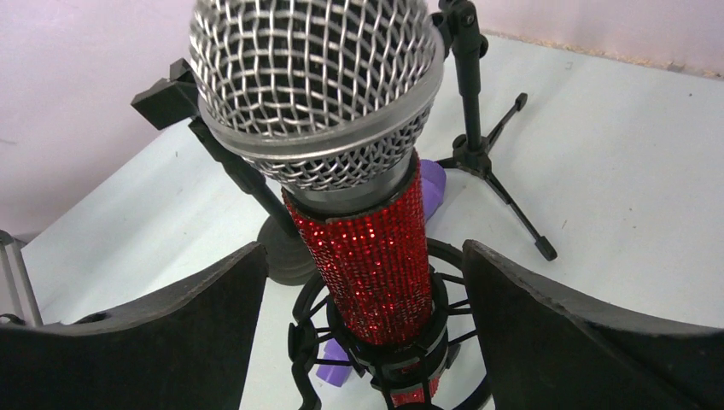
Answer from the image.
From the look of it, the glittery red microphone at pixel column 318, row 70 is 0.059 meters from the camera.
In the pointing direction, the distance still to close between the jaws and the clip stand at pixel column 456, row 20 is 0.185 meters.
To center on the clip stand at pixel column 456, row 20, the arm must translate right.
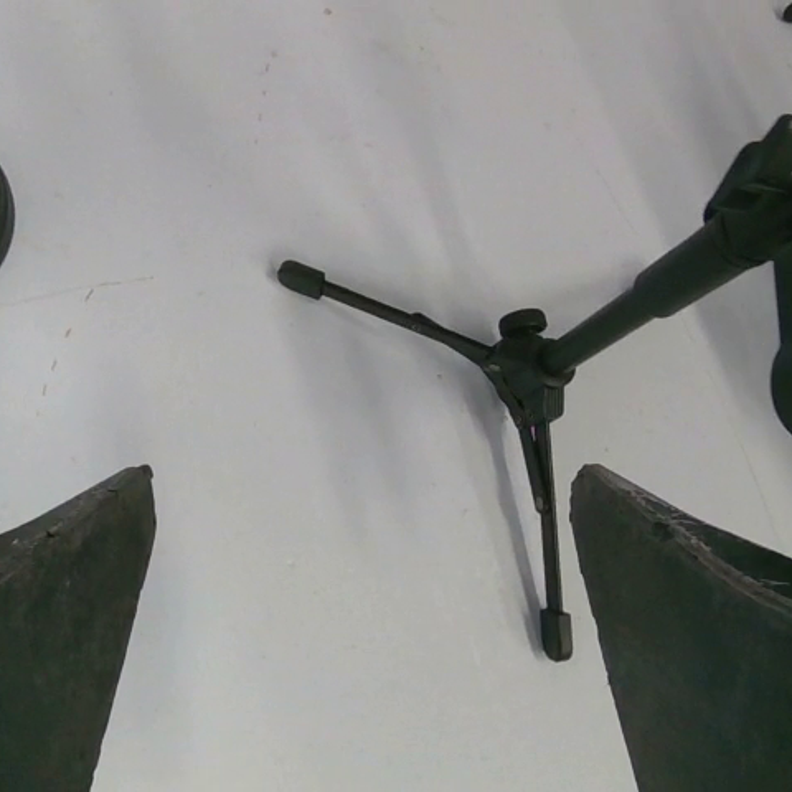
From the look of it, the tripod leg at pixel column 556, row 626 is 0.307 meters from the camera.
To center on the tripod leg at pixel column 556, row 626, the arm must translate right.
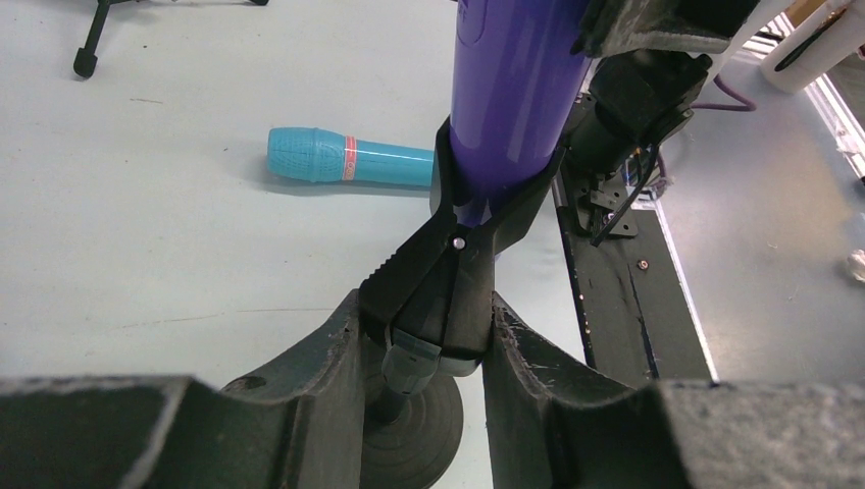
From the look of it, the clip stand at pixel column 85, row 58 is 0.369 meters from the camera.
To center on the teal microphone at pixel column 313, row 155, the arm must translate left.
